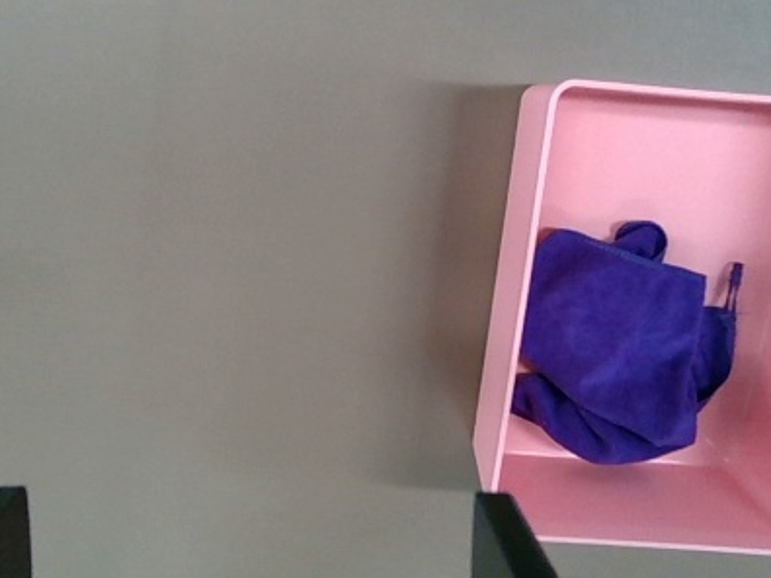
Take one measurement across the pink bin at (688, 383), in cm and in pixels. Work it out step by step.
Actual span ≈ 33.5 cm
Opposite edges: (666, 546), (730, 94)
Span in pixels = sqrt((730 - 666)^2 + (546 - 94)^2) = 457 px
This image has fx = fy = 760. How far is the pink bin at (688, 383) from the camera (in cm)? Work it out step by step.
Distance = focal length * actual span / span in pixels = 760 * 33.5 / 457 = 55.7 cm
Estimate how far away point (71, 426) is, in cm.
62.6
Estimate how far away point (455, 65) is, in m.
0.550
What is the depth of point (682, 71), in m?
0.550
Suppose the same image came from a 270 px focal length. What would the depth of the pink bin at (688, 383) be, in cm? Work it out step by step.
Distance = focal length * actual span / span in pixels = 270 * 33.5 / 457 = 19.8 cm
